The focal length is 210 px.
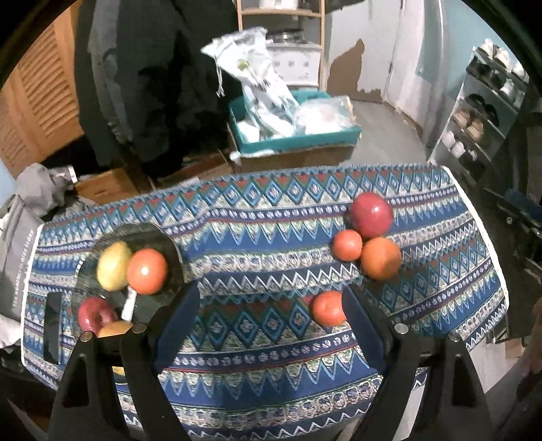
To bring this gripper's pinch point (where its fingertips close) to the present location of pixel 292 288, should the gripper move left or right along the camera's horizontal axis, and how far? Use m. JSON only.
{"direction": "right", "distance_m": 0.030}

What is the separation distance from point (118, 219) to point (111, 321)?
19.8 centimetres

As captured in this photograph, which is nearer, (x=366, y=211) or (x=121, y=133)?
(x=366, y=211)

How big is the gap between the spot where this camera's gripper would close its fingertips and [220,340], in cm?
13.5

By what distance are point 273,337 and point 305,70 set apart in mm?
784

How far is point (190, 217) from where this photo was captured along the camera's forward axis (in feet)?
1.075

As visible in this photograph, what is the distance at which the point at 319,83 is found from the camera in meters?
0.627

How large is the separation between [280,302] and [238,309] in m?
0.055

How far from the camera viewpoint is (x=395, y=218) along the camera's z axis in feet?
1.106

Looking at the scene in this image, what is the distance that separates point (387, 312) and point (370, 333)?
0.757ft

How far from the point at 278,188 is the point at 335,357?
27.3 cm

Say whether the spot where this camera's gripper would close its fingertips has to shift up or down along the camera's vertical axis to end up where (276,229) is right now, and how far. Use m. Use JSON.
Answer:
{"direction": "up", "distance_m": 0.034}

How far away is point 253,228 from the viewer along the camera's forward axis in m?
0.310

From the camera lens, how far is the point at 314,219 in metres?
0.331

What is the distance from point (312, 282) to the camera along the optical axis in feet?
0.907

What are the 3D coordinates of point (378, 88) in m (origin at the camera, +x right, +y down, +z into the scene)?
(0.956, -1.230, 1.327)

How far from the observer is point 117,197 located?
0.725 m

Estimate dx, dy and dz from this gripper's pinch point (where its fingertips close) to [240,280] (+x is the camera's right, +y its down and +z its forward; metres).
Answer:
(-0.038, 0.031, 0.130)

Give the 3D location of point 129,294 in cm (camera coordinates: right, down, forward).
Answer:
(-22.2, 10.4, 26.4)

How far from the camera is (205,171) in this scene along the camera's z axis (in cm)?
69.7

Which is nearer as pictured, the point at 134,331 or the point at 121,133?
the point at 134,331

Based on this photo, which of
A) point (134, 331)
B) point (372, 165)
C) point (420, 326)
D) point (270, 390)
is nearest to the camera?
point (134, 331)

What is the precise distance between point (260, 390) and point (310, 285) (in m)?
0.154

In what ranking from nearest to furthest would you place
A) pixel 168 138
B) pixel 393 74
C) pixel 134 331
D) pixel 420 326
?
pixel 134 331, pixel 420 326, pixel 168 138, pixel 393 74

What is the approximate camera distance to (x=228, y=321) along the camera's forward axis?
0.227 metres

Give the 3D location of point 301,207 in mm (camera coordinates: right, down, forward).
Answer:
(53, -35, 339)

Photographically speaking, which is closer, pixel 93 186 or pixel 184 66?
pixel 184 66
